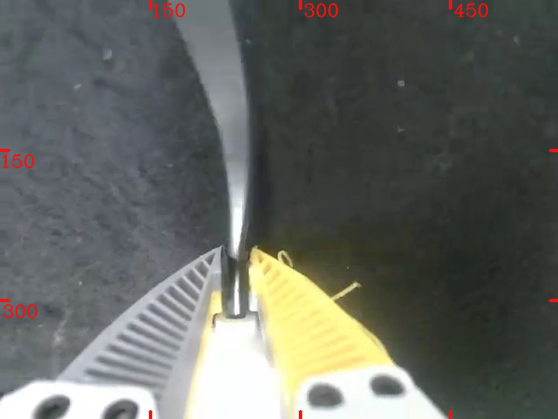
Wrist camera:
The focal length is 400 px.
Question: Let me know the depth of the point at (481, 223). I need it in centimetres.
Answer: 11.5cm

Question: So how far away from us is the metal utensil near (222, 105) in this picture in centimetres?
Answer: 10.8cm

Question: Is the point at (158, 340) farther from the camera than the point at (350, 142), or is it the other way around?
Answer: the point at (350, 142)

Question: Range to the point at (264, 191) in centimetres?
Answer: 11.5cm

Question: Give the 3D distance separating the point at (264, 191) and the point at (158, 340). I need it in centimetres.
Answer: 4.9cm

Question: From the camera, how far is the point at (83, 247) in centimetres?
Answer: 12.2cm

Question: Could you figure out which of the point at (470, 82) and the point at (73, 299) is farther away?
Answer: the point at (73, 299)

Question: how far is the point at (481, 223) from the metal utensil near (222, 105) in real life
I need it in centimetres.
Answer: 8.1cm

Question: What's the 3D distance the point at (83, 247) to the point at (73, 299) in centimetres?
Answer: 1.9cm

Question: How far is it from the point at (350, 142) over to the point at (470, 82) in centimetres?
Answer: 3.4cm

